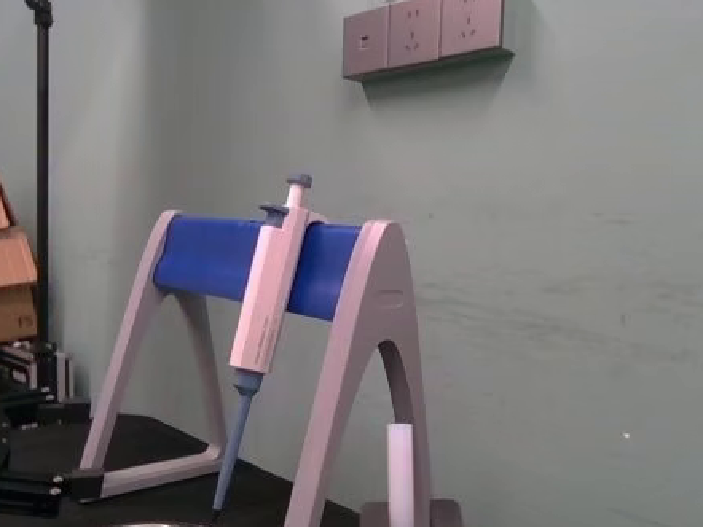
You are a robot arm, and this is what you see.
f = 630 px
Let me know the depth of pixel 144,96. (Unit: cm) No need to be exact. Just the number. 138
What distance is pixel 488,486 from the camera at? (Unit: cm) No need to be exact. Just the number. 78
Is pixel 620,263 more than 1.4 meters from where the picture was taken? no
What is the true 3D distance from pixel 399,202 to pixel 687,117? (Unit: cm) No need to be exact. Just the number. 38
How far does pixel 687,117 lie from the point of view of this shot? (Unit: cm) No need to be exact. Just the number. 62
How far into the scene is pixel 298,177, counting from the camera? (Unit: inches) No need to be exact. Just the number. 18
